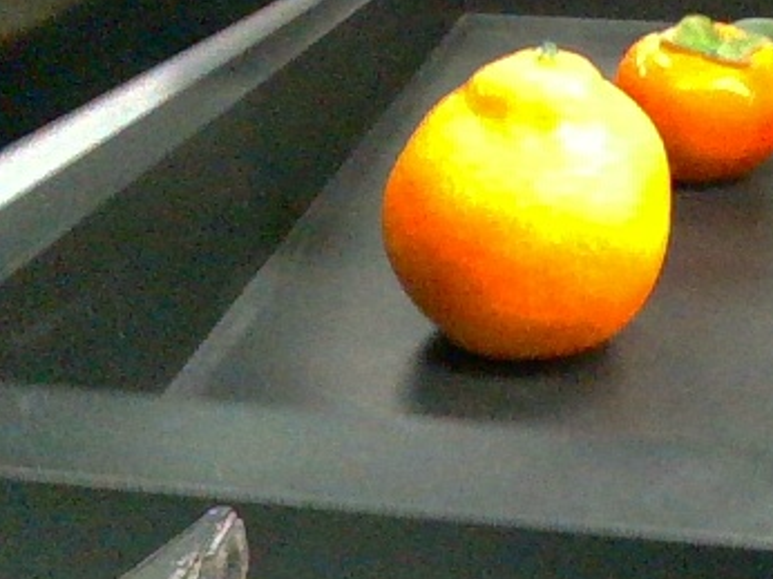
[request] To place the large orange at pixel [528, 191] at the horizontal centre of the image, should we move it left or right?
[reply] left
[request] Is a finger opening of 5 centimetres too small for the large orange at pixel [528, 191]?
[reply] yes
